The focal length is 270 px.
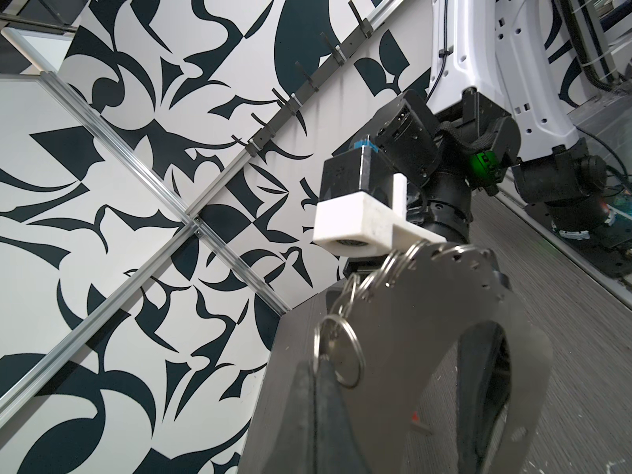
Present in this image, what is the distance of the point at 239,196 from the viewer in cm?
81.1

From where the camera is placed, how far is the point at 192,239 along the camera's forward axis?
83.8 cm

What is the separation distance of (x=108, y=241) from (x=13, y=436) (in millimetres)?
357

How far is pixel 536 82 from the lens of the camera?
1.103 feet

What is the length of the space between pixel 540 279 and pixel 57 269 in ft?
2.854

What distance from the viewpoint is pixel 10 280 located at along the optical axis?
464 millimetres

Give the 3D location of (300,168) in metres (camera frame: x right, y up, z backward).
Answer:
(-0.045, 0.184, -0.749)

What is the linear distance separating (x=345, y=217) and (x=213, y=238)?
0.832 metres

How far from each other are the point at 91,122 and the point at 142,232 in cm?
32.9

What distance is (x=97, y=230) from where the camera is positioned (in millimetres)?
620

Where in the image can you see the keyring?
(358, 356)

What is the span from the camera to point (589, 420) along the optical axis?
0.284 m

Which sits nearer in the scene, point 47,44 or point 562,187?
point 562,187

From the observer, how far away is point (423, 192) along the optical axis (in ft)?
0.716

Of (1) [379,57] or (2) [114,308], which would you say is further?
(1) [379,57]

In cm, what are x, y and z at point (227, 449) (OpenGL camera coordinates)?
(-20.2, -45.1, -61.7)

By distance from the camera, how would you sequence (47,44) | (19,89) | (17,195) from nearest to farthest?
(17,195) → (19,89) → (47,44)

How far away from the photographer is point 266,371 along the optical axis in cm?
76.5
